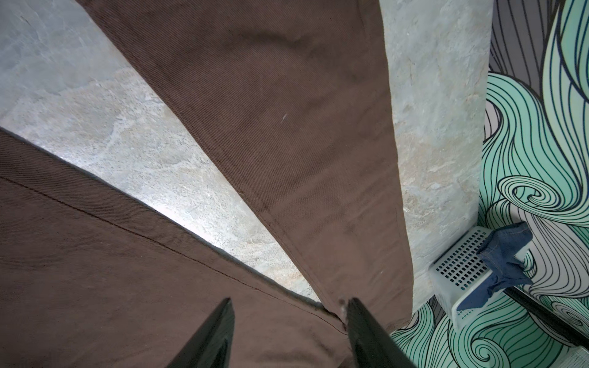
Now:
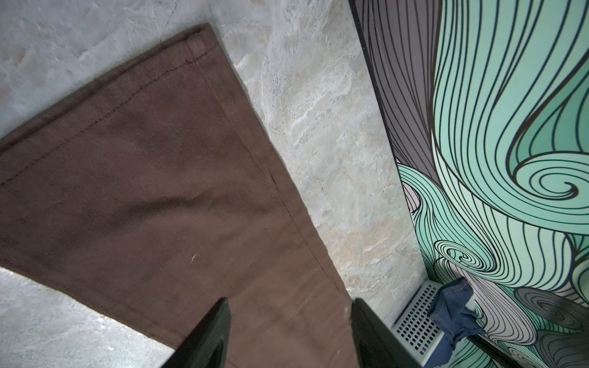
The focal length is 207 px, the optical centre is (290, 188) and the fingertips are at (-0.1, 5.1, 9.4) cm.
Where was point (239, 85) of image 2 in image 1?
out of view
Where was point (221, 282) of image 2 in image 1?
[302, 156]
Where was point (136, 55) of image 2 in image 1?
out of view
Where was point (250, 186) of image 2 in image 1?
[347, 43]
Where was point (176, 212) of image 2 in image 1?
[279, 52]
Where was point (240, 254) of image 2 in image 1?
[323, 129]
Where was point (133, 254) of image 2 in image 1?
[235, 94]
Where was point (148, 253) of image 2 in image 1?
[247, 96]
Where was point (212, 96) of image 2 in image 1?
out of view
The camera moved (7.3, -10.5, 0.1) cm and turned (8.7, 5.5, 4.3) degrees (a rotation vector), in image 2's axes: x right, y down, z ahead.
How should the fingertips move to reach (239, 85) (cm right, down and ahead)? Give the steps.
In image 1: out of view, so can't triangulate
Depth ≈ 19.5 cm
Right of the camera ≈ -4.8 cm
Down from the camera ≈ -9.2 cm
From the fingertips = (right, down, depth) - fingertips = (-4.8, -9.2, 19.5) - (-0.1, 5.1, 9.4) = (-4.7, -14.3, 10.1) cm
Would the fingertips close on that exact spot? no
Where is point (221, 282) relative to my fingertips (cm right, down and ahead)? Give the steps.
In image 1: (302, 156)
Lens distortion: small, but non-square pixels can throw off triangulation
Depth ≈ 25.2 cm
Right of the camera ≈ -8.4 cm
Down from the camera ≈ 10.6 cm
From the fingertips = (right, down, depth) - fingertips = (-8.4, 10.6, 25.2) - (-0.1, 5.1, 9.4) = (-8.3, 5.5, 15.8) cm
Would the fingertips close on that exact spot? no
